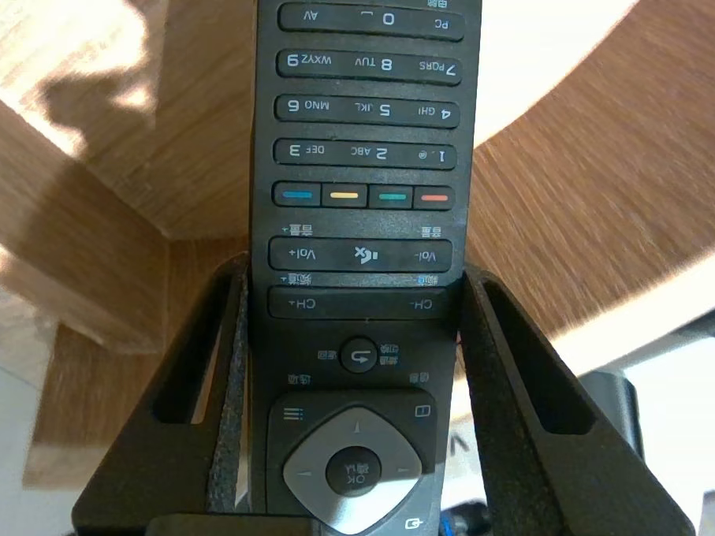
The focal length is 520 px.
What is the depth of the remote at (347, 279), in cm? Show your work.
Actual size ≈ 4.2 cm
Opposite edges: (250, 276), (460, 283)
Size in the image = √((460 − 250)² + (283 − 276)²) = 210 px
Distance = focal length × actual size / size in the image = 520 × 4.2 / 210 = 10.4 cm
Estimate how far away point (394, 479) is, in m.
0.104
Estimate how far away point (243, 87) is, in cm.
18.7
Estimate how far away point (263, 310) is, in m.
0.102
